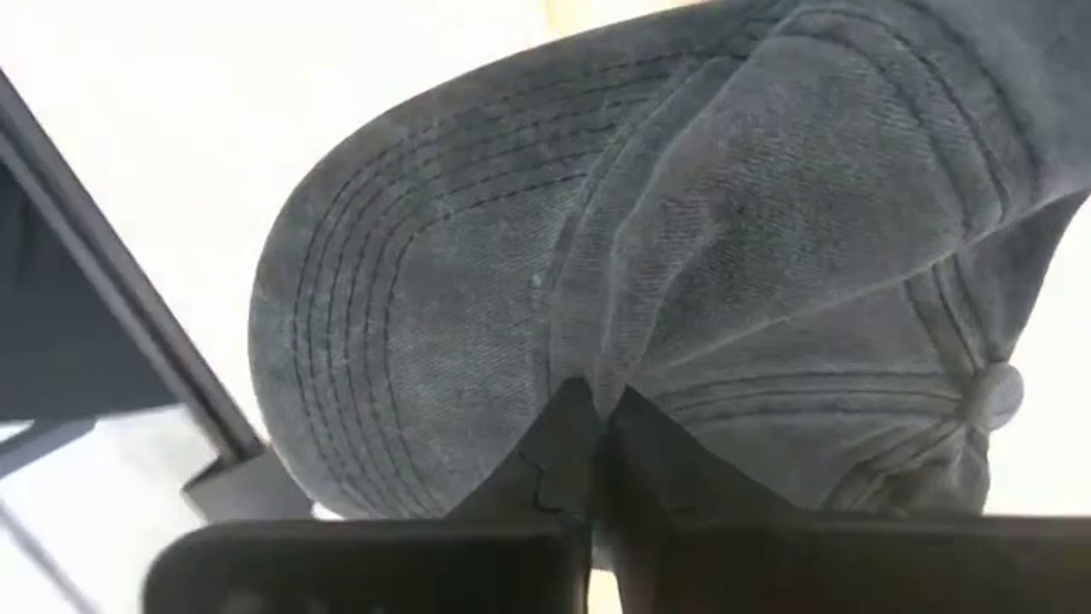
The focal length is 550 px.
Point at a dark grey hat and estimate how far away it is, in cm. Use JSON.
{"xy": [725, 207], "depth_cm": 9.6}
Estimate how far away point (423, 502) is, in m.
0.130
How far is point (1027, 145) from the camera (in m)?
0.091
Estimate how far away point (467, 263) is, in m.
0.111
